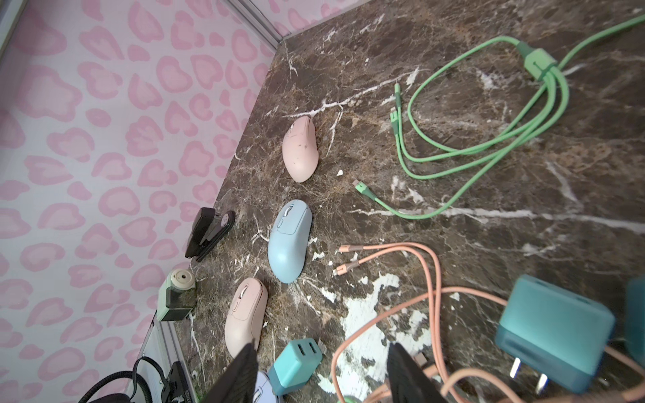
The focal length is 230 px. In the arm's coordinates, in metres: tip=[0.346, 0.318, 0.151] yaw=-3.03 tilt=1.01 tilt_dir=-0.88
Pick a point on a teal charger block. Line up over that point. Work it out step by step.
Teal charger block: at (554, 330)
Spot straight below the gripper: (425, 308)
Gap right in the image ≈ 0.077 m
Gap up in the image ≈ -0.006 m
Image right, in the arm's axes = (cos(yaw), sin(yaw)) = (cos(-3.03), sin(-3.03)) = (-0.994, -0.111)
Image up, in the arm's axes = (-sin(yaw), cos(yaw)) = (0.111, -0.994)
Move = gap right * image right + gap up * image up = 0.077 * (-0.994, -0.111) + (-0.006) * (0.111, -0.994) = (-0.077, -0.003) m
New position = tip + move = (0.346, 0.318) + (-0.077, -0.003) = (0.269, 0.315) m
Length of the move = sqrt((-0.077)^2 + (-0.003)^2) = 0.077 m
Lined up to begin with (within 0.02 m)? 0.077 >= 0.02, so no
